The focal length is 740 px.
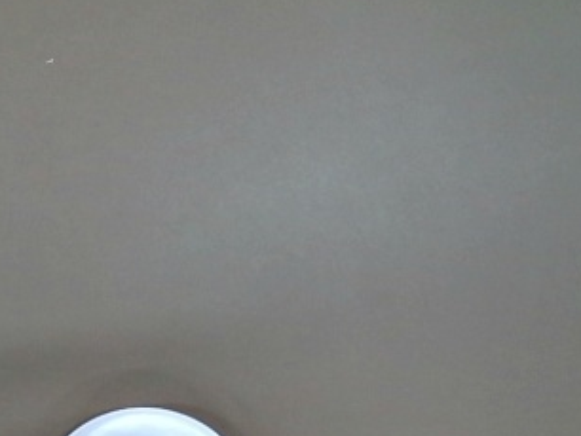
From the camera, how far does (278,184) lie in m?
0.612

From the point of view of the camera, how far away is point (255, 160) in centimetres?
61.1

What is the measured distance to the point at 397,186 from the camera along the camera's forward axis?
0.623m

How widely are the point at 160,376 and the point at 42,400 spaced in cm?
10.1

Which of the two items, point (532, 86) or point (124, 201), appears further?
point (532, 86)

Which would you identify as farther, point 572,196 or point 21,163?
point 572,196

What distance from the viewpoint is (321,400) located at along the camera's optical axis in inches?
23.93

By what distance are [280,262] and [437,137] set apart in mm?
163

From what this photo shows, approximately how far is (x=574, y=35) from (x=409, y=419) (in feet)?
1.116

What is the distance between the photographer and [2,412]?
57.8cm

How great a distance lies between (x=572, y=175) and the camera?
2.099ft

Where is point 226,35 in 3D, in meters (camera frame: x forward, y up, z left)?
(0.613, 0.146, 0.053)

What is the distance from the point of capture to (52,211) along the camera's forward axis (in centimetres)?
59.0

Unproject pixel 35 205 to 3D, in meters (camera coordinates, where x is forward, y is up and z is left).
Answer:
(0.589, 0.011, 0.210)

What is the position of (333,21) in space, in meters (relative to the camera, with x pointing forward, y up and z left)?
(0.623, 0.156, -0.032)

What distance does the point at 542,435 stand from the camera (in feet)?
2.057

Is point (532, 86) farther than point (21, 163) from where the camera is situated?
Yes

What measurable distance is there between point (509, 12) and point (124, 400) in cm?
44.6

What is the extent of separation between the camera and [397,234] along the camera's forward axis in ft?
2.038

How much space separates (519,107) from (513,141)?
2.8cm

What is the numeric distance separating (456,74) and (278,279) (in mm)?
219
